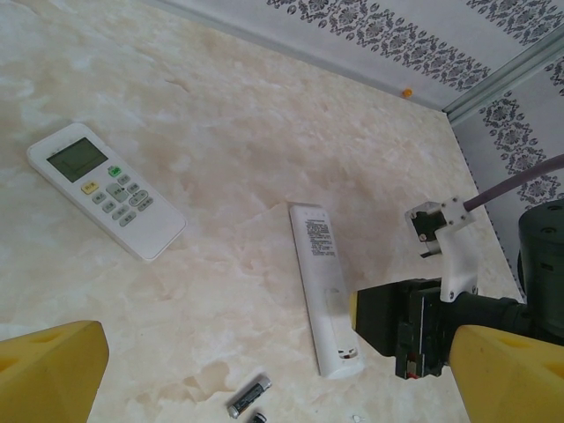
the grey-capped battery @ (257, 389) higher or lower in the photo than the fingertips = lower
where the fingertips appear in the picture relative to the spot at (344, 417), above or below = above
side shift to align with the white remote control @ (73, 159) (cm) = left: 17
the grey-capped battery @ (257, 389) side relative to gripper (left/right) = left
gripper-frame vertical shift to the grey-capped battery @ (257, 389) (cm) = down: 19
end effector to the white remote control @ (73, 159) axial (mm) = 203
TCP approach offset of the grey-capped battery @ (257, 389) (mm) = 129
